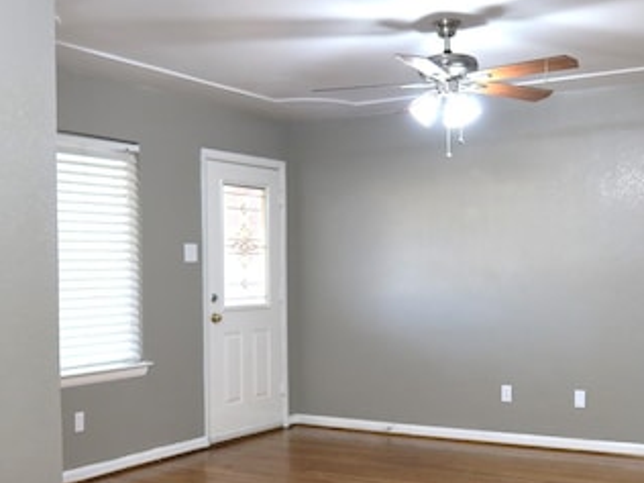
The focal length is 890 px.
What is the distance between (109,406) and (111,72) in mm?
2053

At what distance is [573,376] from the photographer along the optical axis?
6127 millimetres

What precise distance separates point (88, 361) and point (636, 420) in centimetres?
359

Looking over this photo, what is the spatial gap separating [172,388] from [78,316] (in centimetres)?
96

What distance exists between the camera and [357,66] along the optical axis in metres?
5.36

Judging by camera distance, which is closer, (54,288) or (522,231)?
(54,288)

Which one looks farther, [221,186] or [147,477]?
[221,186]

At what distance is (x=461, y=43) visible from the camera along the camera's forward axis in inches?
191

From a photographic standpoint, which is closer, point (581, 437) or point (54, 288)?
point (54, 288)

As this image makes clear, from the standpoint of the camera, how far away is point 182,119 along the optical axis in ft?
20.3

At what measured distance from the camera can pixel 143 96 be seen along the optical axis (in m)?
5.87

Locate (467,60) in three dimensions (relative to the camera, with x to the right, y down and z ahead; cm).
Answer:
(69, -85, 430)

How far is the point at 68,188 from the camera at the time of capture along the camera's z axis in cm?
536

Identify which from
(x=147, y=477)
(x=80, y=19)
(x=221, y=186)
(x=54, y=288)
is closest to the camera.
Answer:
(x=54, y=288)

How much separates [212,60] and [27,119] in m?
2.05

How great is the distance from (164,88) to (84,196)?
954 millimetres

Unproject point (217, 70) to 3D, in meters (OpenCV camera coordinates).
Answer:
(-0.63, -1.02, 5.44)

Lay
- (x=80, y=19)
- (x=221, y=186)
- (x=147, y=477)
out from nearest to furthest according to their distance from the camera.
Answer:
(x=80, y=19), (x=147, y=477), (x=221, y=186)

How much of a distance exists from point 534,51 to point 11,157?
3049mm

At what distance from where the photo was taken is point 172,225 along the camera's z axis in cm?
607

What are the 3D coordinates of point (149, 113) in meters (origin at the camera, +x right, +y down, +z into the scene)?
(-1.13, -0.84, 5.91)

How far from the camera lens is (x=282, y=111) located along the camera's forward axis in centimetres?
675

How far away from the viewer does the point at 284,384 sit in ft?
23.3
